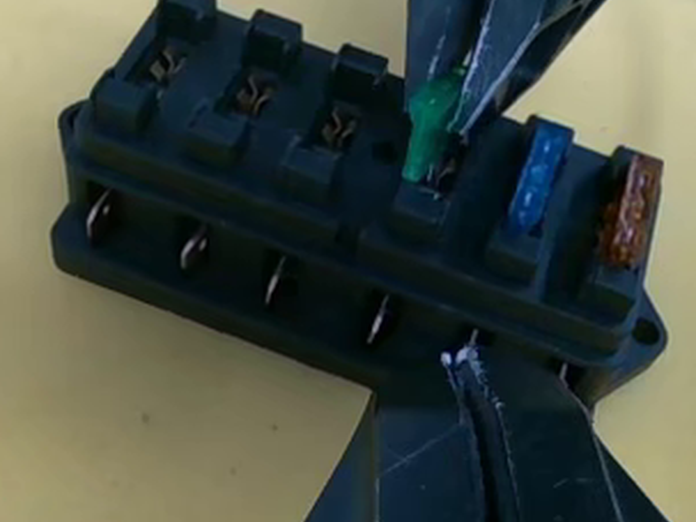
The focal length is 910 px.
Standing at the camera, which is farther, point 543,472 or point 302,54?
point 302,54

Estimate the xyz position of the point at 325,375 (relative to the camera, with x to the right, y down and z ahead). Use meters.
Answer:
(-0.004, 0.020, 0.152)

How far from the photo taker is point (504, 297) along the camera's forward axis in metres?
0.14

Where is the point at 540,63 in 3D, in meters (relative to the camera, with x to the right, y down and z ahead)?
(0.029, -0.030, 0.137)

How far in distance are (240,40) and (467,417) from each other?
0.309 ft

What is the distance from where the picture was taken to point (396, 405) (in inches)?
3.07

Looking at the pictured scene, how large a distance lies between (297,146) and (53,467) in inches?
2.40

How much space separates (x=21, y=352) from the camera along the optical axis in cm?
14.5

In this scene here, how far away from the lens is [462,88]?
133 millimetres

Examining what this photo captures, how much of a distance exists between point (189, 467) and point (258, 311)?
0.03 meters

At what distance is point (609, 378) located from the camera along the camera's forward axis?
0.15m

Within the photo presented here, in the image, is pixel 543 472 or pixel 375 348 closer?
pixel 543 472

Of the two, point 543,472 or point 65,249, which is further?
point 65,249

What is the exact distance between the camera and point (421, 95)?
0.14 meters

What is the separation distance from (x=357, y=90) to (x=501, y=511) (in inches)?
3.72

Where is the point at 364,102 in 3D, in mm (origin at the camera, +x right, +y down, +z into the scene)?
(3, -26, 149)

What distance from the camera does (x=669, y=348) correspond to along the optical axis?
165mm

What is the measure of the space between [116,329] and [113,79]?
0.04 m

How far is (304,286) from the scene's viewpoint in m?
0.15

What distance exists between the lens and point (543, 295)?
5.33 inches
